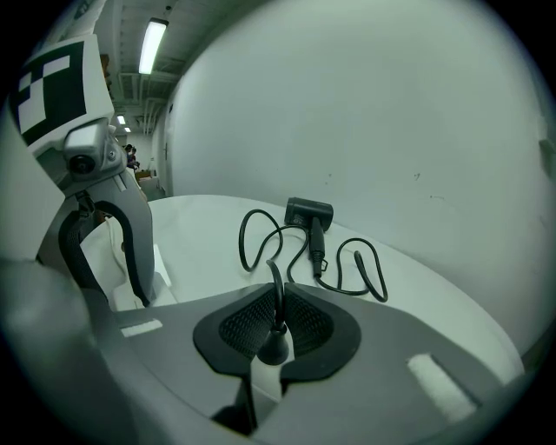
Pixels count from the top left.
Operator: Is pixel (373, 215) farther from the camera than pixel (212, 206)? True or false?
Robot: False.
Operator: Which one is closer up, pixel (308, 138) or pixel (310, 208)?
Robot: Pixel (310, 208).
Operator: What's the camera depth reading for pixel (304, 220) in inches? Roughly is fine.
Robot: 13 inches.
